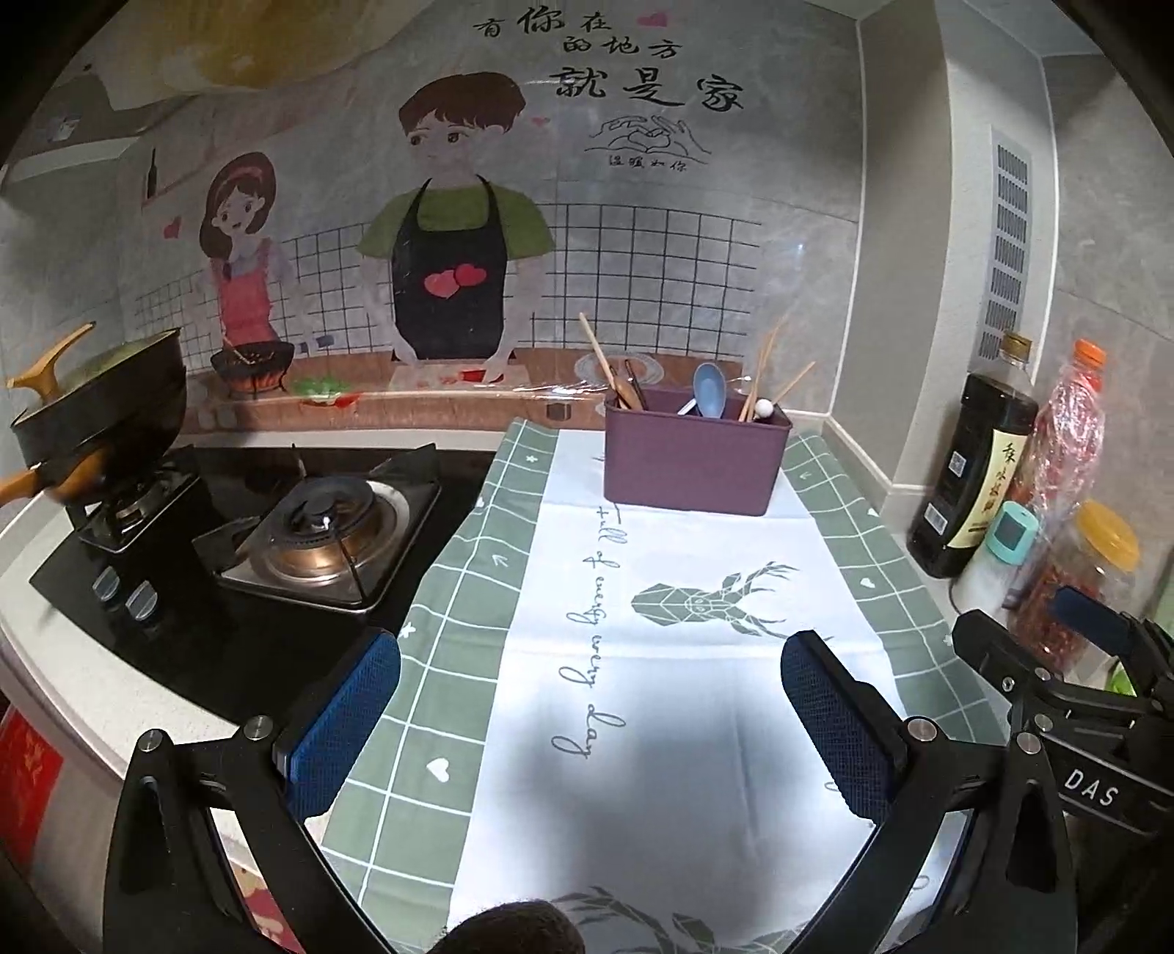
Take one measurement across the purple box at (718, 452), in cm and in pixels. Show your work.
Real size ~ 17.9 cm
Edges: (605, 443), (781, 457)
Size in pixels = sqrt((781 - 605)**2 + (457 - 443)**2) = 177 px
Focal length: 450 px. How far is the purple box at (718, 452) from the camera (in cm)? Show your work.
Distance = focal length * real size / size in pixels = 450 * 17.9 / 177 = 45.5 cm
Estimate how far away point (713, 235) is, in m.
0.48
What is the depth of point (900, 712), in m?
0.25
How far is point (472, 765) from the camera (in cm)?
22.6
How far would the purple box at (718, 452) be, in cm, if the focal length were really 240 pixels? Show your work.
Distance = focal length * real size / size in pixels = 240 * 17.9 / 177 = 24.3 cm
